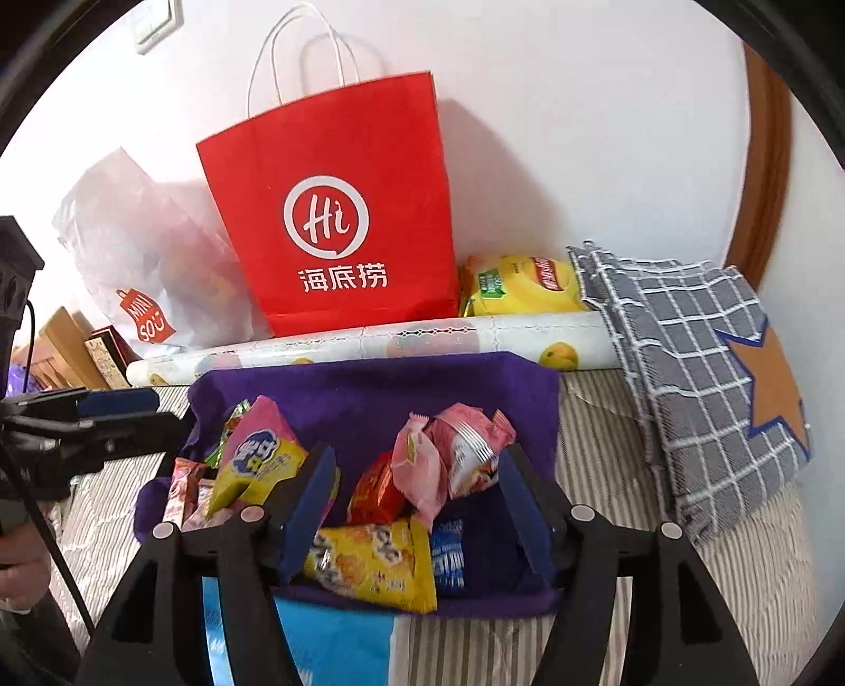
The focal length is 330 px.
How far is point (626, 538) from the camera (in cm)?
6.3
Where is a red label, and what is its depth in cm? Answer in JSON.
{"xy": [547, 277], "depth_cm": 34.6}
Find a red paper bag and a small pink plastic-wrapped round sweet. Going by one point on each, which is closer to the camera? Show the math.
Red paper bag: pixel (330, 189), depth ≈ 24.3 cm
Small pink plastic-wrapped round sweet: pixel (418, 467), depth ≈ 18.4 cm
Compare the depths: 18.4 < 24.3
Closer: small pink plastic-wrapped round sweet
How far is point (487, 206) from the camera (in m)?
0.349
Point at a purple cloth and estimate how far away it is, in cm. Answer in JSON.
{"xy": [356, 406], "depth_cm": 29.8}
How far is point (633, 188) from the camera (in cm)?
29.6
